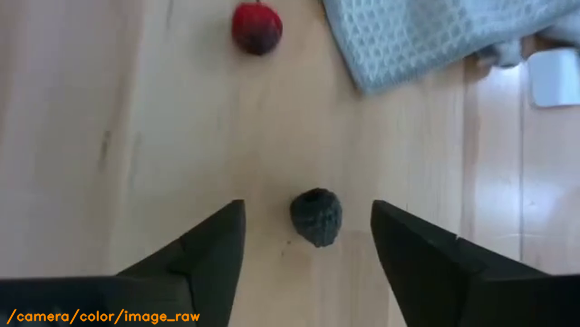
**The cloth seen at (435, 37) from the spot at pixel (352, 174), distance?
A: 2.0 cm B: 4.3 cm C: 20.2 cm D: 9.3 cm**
D

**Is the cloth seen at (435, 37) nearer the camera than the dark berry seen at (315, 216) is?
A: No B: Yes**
A

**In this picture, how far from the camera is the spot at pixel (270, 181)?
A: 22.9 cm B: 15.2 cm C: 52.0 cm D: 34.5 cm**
B

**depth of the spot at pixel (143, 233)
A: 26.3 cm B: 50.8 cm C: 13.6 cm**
C

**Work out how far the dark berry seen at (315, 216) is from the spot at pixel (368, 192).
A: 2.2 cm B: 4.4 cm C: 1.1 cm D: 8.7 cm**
B

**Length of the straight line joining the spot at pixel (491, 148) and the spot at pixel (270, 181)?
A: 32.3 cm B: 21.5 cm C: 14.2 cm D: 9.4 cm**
C

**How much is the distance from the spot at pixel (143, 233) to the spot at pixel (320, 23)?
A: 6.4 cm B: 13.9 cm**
B

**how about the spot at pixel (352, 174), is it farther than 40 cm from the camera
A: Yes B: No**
B

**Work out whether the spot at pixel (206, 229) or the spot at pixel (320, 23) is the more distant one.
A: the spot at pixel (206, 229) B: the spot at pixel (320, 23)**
B

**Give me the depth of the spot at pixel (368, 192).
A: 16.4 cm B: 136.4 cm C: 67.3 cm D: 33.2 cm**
A

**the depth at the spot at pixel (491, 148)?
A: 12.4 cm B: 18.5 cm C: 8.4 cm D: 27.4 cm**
B

